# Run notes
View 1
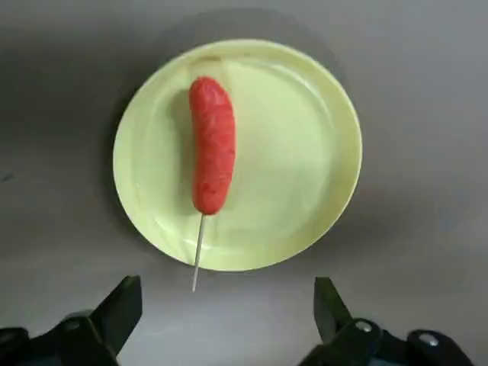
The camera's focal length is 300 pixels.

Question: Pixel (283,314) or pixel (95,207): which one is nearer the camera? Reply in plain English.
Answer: It's pixel (95,207).

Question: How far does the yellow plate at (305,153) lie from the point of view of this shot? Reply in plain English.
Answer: Its depth is about 23.6 centimetres.

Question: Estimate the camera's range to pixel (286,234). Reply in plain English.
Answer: 26.2 centimetres.

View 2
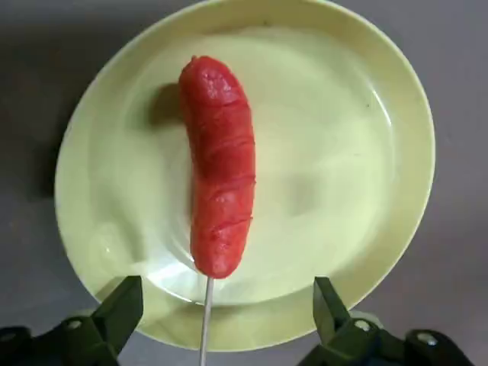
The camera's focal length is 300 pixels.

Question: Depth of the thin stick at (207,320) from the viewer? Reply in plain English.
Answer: Roughly 15.7 centimetres from the viewpoint.

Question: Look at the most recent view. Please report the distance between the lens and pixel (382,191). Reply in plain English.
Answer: Roughly 17.3 centimetres from the viewpoint.

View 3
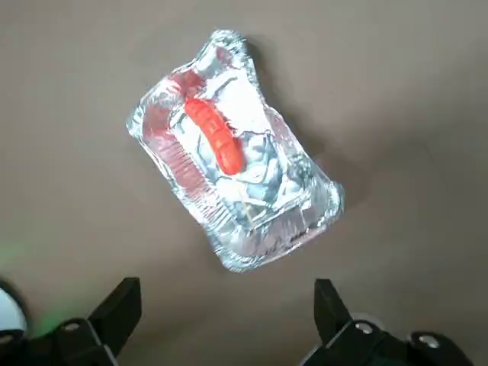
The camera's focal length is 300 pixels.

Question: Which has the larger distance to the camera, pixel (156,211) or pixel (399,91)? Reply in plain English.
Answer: Pixel (156,211) is deeper.

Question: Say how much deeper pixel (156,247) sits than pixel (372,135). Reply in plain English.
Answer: 9.1 centimetres farther.

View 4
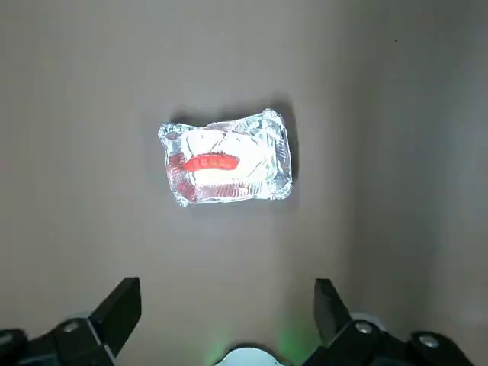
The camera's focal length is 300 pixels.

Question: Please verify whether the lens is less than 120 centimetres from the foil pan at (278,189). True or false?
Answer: True.

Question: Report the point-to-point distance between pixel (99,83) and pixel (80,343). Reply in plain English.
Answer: About 56.4 centimetres apart.

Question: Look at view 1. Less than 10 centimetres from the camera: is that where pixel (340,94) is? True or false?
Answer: False.

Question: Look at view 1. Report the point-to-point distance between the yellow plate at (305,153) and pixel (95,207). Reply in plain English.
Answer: About 17.2 centimetres.

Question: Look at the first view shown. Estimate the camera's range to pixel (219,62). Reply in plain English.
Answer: It's 19.6 centimetres away.

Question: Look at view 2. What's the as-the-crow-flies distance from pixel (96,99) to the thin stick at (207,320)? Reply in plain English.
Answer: approx 11.9 centimetres

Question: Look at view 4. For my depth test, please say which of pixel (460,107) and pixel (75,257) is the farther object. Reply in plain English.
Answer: That would be pixel (75,257).

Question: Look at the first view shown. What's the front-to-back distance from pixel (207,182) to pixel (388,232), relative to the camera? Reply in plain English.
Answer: It's 8.9 centimetres deeper.

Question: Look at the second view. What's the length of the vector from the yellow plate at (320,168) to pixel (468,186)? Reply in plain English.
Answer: That's roughly 11.2 centimetres.

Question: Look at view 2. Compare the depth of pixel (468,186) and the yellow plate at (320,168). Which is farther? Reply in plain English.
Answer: The farther one is pixel (468,186).

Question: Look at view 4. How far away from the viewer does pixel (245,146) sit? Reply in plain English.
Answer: It's roughly 54.3 centimetres from the lens.

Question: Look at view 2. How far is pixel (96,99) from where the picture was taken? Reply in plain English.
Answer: 11.1 centimetres, roughly.

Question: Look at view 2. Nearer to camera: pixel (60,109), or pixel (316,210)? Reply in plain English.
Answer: Pixel (60,109) is nearer the lens.

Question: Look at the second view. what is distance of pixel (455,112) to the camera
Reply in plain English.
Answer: 16.9 centimetres, roughly.

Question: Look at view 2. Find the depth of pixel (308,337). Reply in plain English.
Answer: Depth: 21.5 centimetres.

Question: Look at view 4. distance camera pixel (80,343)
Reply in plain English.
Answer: The depth is 8.7 centimetres.

